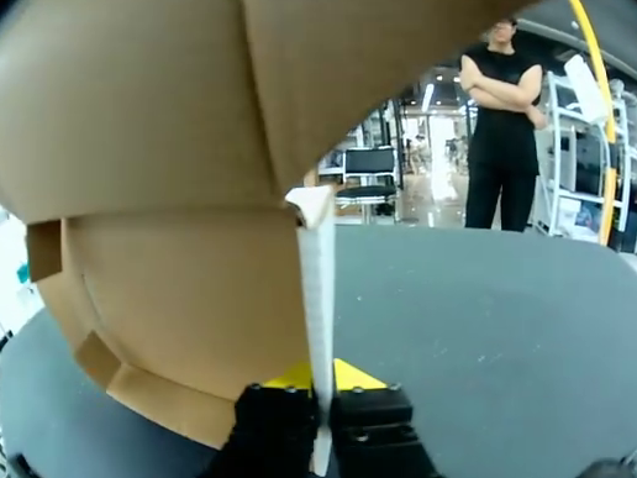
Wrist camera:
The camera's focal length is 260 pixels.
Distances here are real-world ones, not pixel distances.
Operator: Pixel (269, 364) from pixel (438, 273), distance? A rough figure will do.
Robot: Around 10 inches.
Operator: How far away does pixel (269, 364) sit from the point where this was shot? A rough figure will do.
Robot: Around 5 inches.
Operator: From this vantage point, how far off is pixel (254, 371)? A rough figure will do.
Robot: Around 5 inches.
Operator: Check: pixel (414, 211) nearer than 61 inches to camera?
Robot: No.
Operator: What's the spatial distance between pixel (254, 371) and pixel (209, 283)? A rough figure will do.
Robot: Around 2 inches.
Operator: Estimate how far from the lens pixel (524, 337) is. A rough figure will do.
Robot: Around 7 inches.
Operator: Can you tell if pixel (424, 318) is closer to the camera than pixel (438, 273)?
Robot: Yes.
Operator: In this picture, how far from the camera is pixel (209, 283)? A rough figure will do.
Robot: Around 4 inches.
